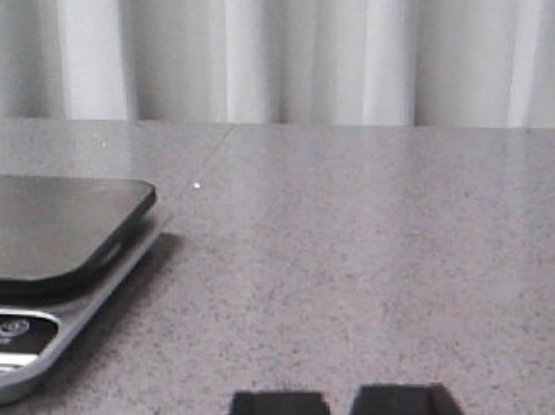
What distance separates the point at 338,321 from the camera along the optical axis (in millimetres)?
403

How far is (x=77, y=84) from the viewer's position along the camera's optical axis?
828 millimetres

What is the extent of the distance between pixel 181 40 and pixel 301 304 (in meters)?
0.462

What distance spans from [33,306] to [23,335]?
0.080 feet

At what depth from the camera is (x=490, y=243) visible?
1.633 feet

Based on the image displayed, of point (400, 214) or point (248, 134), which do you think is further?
point (248, 134)

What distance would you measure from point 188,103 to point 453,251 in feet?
1.355

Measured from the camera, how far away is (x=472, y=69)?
2.576ft

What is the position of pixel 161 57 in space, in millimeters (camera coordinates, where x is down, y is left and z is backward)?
(-145, 112, -823)

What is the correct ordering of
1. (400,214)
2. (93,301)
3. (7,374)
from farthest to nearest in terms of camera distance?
(400,214)
(93,301)
(7,374)

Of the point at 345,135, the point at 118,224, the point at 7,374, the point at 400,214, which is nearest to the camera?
the point at 7,374

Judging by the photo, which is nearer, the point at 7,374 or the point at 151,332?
the point at 7,374

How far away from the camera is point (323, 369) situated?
14.14 inches

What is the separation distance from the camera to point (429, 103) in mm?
798

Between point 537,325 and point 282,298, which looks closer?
point 537,325

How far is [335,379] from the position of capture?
352 millimetres

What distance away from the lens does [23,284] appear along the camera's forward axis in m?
0.366

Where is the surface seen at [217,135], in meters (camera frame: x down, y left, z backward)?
(-0.064, 0.053, -0.751)

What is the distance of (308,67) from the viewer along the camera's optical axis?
804 mm

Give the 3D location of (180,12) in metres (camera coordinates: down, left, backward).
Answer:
(-0.185, 0.092, -0.812)

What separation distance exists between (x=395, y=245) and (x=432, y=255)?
2.5cm

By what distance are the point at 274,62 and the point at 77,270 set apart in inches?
18.22

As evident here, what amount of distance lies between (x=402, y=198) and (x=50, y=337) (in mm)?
300
